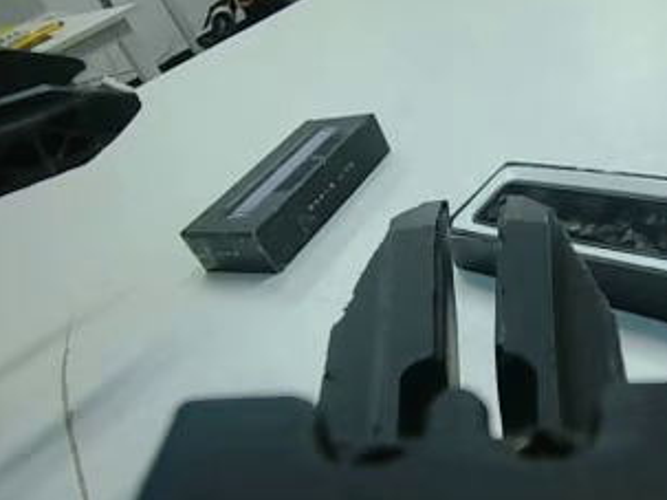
**Question:** Would you say the surface at (179,289) or the surface at (128,408) is farther from the camera?
**Answer:** surface at (179,289)

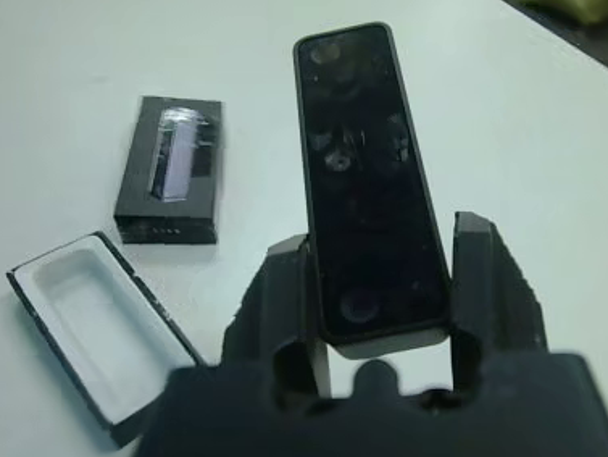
**Question:** Would you say the surface at (350,291) or the surface at (110,260) is farther from the camera?
**Answer:** surface at (110,260)

